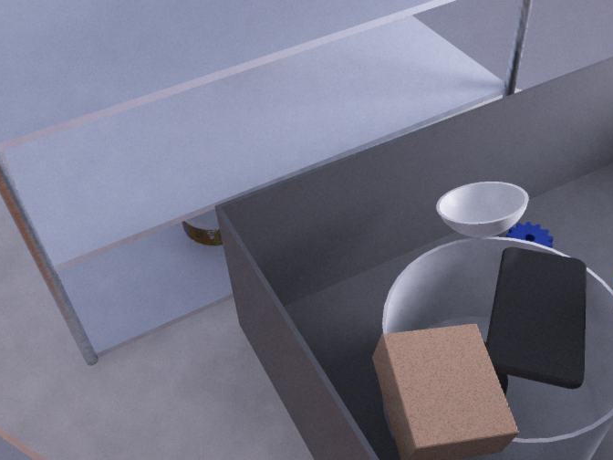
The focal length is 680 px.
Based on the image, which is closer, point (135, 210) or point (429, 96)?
point (135, 210)

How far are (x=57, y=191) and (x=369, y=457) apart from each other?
40.6cm

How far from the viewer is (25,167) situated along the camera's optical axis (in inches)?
26.99

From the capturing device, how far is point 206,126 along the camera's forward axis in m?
0.717

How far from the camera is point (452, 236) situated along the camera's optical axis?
774 mm

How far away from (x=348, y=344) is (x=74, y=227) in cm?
28.4

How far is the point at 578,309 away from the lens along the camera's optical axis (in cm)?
53.3

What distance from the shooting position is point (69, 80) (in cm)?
54.9

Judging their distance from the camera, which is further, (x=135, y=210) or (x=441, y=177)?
(x=441, y=177)

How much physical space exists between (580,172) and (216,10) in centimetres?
48.1

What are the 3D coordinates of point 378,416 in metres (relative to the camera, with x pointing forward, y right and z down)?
(0.623, 0.066, 0.171)

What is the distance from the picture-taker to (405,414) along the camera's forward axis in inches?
17.63

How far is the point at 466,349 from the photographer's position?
0.484 metres

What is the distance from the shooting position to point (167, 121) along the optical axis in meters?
0.727

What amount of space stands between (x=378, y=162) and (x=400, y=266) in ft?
0.500

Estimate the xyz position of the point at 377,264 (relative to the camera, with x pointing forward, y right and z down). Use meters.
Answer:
(0.748, 0.078, 0.038)

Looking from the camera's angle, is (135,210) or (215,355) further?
(215,355)
